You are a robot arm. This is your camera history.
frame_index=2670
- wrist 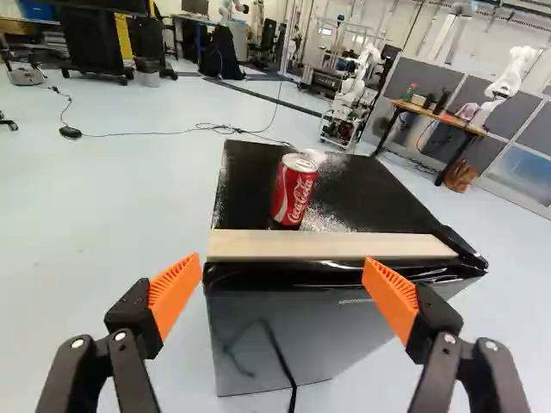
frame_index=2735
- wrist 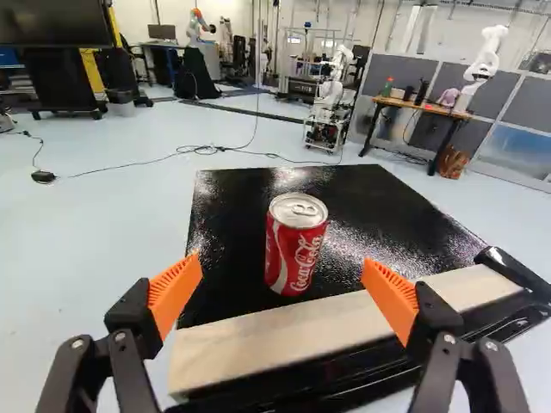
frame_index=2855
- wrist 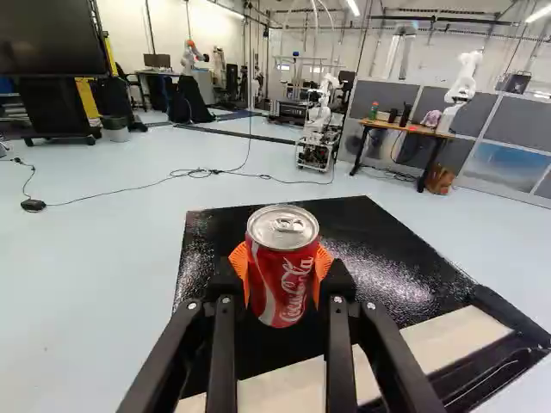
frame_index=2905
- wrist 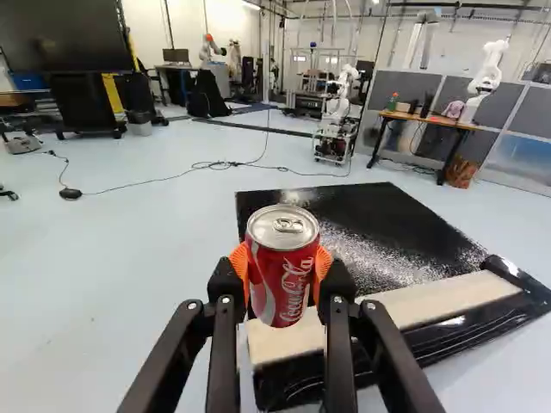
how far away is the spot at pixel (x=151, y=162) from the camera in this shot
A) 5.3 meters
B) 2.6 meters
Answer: B)
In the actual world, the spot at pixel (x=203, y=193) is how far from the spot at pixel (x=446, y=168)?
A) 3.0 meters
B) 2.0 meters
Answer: A)
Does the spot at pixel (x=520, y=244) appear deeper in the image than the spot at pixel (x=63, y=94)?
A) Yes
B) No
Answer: B)
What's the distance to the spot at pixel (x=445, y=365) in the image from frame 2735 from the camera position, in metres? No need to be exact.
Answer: 0.1 meters
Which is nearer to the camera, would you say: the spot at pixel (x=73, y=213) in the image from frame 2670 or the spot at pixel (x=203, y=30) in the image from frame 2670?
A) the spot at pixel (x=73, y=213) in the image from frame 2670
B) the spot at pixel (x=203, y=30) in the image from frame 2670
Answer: A)
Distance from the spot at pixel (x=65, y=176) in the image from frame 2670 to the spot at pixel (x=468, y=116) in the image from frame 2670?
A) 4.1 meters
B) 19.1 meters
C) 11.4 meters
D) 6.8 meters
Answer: A)
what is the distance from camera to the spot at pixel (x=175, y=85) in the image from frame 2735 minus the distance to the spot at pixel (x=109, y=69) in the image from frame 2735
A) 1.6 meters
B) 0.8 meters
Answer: A)
